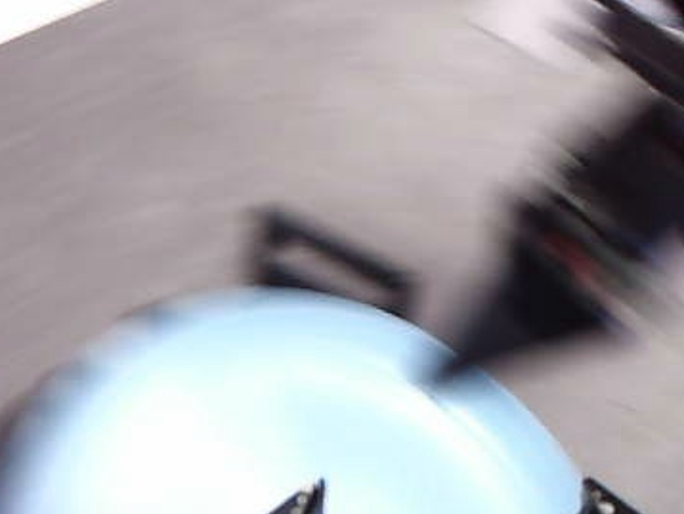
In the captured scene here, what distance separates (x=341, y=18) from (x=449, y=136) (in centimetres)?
22.1

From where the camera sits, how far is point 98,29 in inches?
34.48

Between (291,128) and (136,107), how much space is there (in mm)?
131

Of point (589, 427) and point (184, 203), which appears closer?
point (589, 427)

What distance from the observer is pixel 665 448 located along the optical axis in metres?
0.516

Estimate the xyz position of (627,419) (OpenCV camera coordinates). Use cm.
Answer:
(18.2, 10.3, 53.3)

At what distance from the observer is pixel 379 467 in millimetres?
310

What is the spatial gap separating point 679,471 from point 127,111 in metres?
0.532

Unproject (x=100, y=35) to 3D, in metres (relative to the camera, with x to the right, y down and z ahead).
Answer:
(-0.221, -0.203, 0.867)

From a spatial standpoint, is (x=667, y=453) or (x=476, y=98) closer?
(x=667, y=453)

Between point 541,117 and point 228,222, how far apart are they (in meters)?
0.312

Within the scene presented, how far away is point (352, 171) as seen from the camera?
28.51 inches

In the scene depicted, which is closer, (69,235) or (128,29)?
(69,235)

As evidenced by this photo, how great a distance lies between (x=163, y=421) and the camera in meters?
0.295

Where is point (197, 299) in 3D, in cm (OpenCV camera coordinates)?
(-9.7, 2.9, 60.9)

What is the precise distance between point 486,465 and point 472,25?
0.685 metres

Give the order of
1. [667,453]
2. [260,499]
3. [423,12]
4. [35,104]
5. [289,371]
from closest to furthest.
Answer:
[260,499] → [289,371] → [667,453] → [35,104] → [423,12]

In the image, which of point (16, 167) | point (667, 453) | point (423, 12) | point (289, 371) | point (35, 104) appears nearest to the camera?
point (289, 371)

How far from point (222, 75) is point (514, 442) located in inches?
22.67

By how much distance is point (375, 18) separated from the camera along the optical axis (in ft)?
3.005

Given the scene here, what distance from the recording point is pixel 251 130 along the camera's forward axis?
0.761m

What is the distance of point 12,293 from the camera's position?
61.1 centimetres

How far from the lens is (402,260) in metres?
0.643
